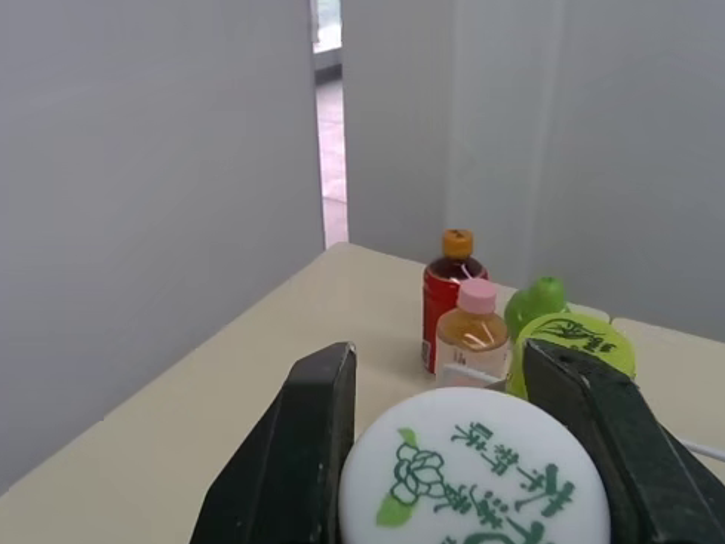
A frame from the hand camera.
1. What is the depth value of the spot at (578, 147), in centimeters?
91.0 centimeters
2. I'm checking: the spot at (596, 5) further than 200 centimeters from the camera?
no
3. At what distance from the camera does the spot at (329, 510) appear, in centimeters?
6.2 centimeters
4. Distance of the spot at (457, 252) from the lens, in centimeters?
53.9 centimeters
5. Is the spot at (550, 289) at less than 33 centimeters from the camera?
no
